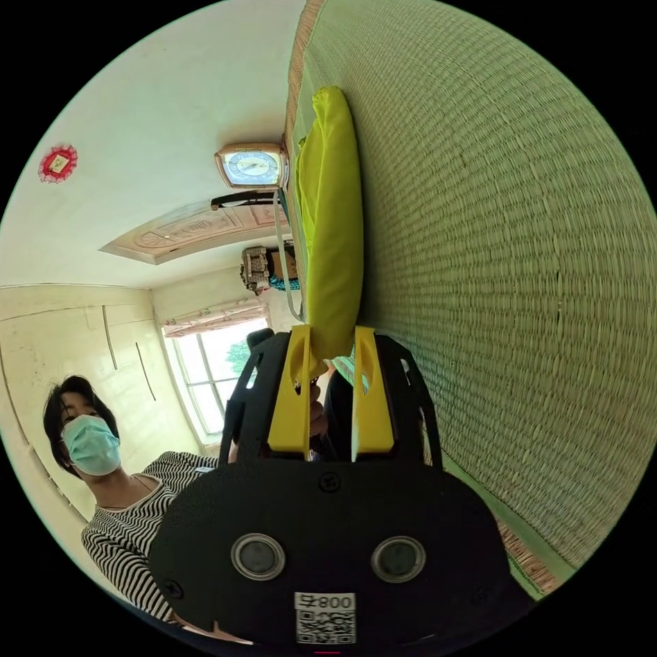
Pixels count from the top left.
Taking depth into account, what's the distance between the surface at (193,298) and the surface at (168,288) in metres? A rough figure will do. Digits only.
0.6
From this vantage point, how far off is the surface at (202,348) in metres? A rough figure will do. Digits only.
3.2
How far from the camera would you say the surface at (168,288) is in metres? A rough figure will do. Digits only.
2.8
Now determine: the surface at (418,352) or the surface at (216,344), which is farther from the camera?
surface at (216,344)
Which is closest to the camera between the surface at (211,453) and the surface at (160,367)?
surface at (160,367)
Quick check: how far is the surface at (216,344) from the surface at (160,367) in metres? A rough figure will do. Digits only.
1.2
So is the surface at (193,298) further from the camera than 1 m, would you say?
yes
